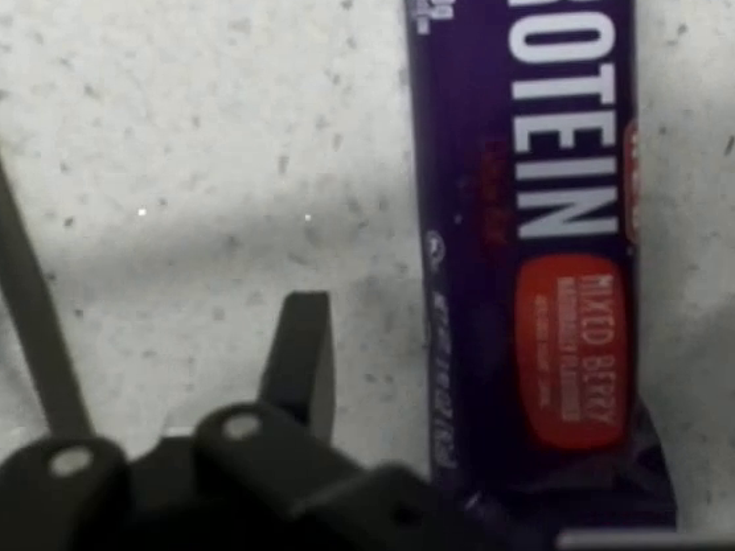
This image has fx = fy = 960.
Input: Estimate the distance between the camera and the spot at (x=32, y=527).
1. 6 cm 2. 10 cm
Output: 2
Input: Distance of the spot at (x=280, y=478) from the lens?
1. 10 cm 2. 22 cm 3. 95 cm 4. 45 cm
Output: 1
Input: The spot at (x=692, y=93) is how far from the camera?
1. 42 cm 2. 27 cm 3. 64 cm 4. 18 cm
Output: 4
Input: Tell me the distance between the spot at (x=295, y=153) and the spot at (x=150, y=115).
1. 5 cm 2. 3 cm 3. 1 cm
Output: 2
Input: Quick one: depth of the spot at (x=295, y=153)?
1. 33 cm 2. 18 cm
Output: 2
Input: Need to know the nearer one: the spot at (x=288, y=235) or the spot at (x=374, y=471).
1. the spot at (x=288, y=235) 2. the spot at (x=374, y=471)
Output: 2
